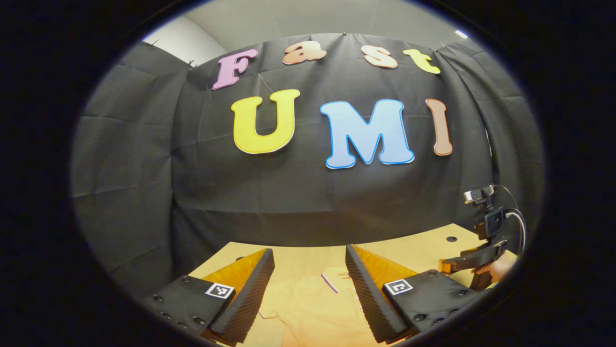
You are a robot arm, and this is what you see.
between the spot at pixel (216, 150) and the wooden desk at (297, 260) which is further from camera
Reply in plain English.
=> The farther one is the spot at pixel (216, 150).
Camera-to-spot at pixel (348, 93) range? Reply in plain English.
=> Its depth is about 610 mm.
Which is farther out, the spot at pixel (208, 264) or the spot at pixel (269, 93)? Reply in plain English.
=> It's the spot at pixel (269, 93).
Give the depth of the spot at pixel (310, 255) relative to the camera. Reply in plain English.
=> Depth: 545 mm.
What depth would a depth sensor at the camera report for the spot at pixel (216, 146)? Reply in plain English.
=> About 686 mm.
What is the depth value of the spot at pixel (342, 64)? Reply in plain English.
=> Looks like 615 mm.
